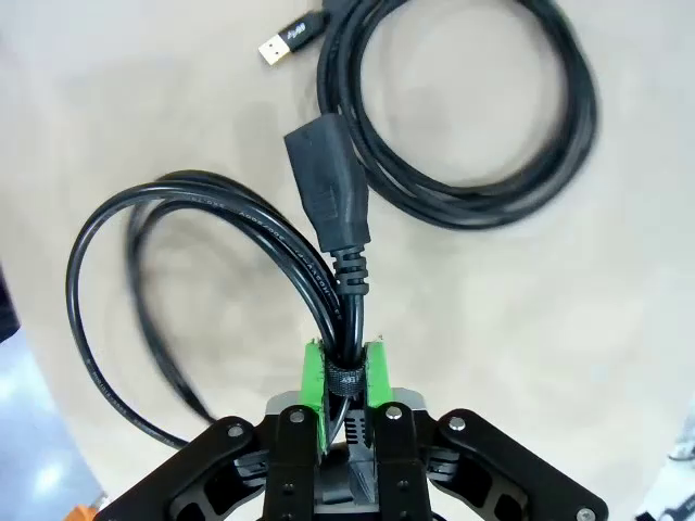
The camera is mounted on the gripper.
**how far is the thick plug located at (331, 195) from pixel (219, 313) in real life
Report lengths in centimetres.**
13.5 centimetres.

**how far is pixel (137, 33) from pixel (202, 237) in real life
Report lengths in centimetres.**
12.4 centimetres.

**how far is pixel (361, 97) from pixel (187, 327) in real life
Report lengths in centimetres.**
16.5 centimetres.

